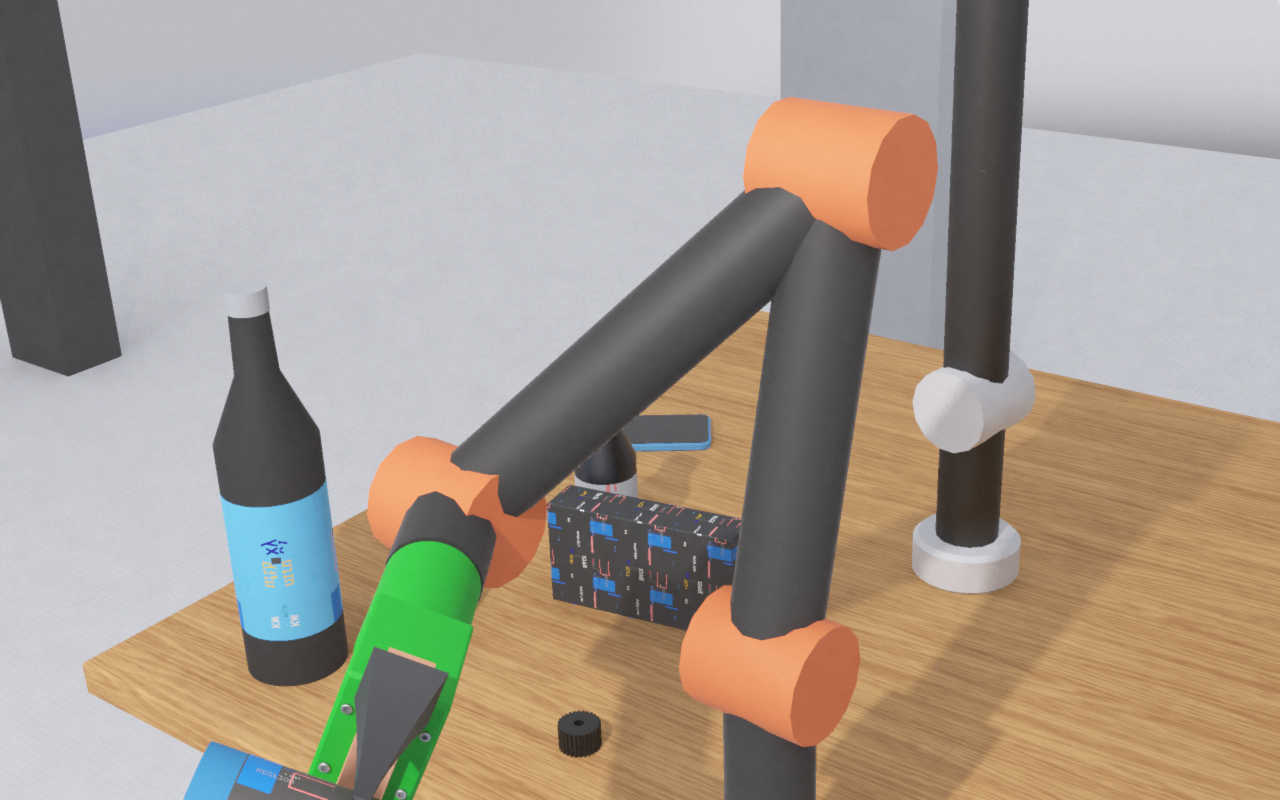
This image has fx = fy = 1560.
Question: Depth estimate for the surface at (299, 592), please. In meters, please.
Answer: around 1.130 m

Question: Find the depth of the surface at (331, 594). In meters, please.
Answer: around 1.153 m

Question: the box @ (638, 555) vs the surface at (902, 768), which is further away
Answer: the box @ (638, 555)

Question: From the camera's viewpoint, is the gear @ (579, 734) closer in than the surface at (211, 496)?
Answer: yes

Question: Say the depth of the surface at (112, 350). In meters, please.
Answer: around 3.870 m

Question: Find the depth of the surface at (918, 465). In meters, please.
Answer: around 1.458 m

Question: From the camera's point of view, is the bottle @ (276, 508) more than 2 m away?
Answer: no

